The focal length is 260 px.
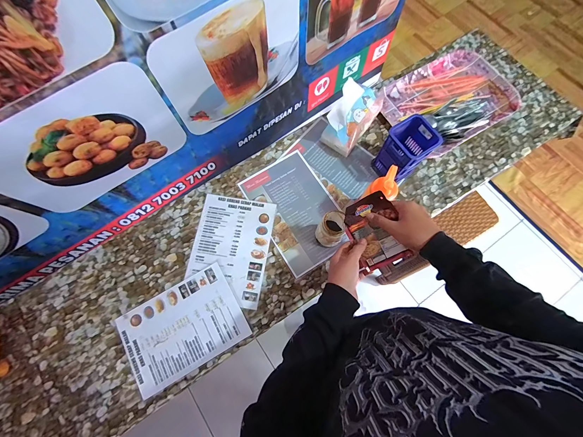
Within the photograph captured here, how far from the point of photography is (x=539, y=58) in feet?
6.049

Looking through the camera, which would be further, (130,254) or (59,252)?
(59,252)

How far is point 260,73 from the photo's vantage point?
1.054m

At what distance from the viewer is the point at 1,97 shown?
61.7cm

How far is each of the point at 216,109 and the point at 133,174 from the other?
437mm

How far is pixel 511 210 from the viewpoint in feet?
5.063

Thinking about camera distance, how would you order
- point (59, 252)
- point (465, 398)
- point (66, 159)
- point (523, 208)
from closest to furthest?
1. point (465, 398)
2. point (66, 159)
3. point (59, 252)
4. point (523, 208)

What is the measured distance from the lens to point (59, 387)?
64.7 cm

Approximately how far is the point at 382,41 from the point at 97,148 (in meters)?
1.455

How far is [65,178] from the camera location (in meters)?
0.898

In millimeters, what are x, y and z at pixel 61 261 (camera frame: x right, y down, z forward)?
(-1082, 202, 1234)

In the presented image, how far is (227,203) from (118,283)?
0.362 metres

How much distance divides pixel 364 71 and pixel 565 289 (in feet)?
5.584

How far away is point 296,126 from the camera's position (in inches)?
60.80

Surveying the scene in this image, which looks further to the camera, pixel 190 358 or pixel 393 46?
pixel 393 46

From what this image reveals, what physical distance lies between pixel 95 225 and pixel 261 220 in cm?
88.8

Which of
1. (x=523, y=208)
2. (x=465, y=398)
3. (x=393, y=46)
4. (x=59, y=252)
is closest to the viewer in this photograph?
(x=465, y=398)

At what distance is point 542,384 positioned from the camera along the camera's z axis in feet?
0.659

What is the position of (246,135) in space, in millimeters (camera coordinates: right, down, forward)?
(-226, -415, 1316)

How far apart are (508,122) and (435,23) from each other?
5.215 feet

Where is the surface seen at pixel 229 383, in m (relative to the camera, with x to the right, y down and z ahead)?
(-0.329, 0.870, 1.384)

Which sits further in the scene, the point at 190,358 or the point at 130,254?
the point at 130,254

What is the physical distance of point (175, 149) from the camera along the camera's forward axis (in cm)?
108.8
